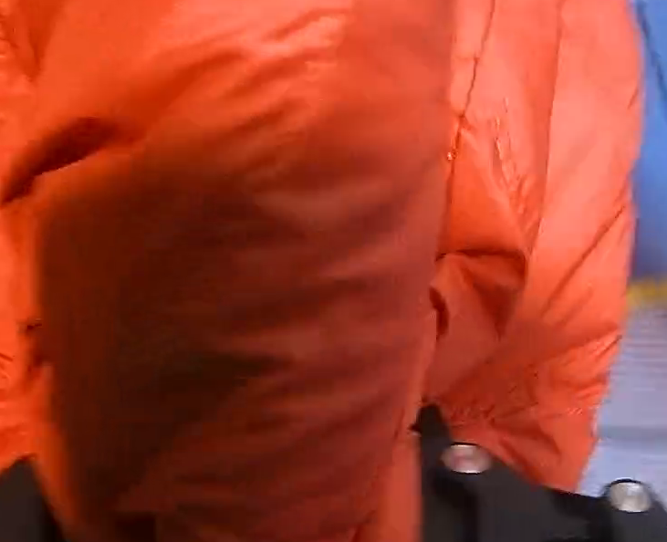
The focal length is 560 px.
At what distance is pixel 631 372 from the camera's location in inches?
5.95

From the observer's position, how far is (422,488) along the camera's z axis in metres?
0.078

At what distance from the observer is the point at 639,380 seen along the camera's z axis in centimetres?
14.9

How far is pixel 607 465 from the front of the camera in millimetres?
143

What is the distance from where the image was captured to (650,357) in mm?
150

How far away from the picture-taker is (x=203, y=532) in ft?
0.218

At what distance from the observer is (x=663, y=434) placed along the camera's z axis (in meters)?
0.138
